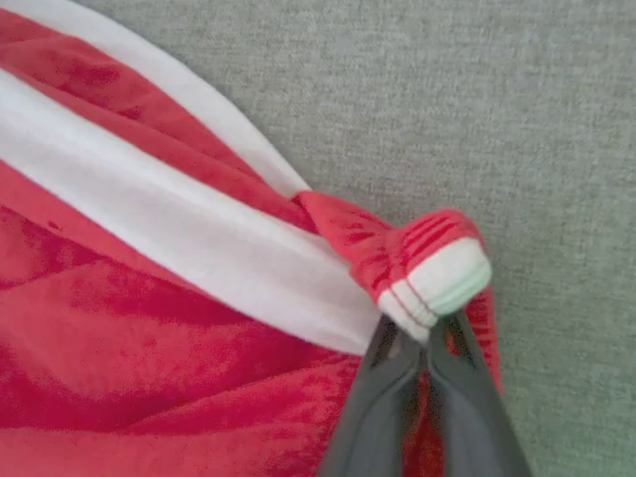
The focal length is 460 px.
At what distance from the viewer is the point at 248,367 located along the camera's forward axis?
0.124 m

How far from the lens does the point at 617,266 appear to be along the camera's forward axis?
9.7 cm

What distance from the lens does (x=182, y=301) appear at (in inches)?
5.23

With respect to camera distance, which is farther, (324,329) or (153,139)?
(153,139)

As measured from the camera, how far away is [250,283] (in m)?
0.117

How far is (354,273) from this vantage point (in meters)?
0.100

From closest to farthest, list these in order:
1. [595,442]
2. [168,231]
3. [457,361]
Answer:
1. [457,361]
2. [595,442]
3. [168,231]

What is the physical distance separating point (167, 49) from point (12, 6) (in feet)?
0.192

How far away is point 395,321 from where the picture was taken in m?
0.088

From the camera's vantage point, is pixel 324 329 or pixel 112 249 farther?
pixel 112 249

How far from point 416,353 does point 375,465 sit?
0.080ft

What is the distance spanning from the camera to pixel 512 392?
0.106 metres

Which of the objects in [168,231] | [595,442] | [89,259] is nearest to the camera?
[595,442]

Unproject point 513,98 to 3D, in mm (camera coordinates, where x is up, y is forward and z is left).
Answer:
(36, 110, -49)

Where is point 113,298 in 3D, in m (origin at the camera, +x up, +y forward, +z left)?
(-0.016, 0.138, 0.054)

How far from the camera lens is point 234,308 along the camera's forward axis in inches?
4.74

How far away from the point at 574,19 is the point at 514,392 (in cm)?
9.6

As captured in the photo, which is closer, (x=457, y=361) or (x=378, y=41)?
(x=457, y=361)

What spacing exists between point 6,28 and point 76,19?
0.027 metres

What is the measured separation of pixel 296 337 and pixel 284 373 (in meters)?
0.011

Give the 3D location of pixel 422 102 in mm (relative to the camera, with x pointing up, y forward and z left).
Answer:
(37, 121, -28)

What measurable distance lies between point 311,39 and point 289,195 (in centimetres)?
4.7

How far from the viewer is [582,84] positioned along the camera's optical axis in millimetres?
103
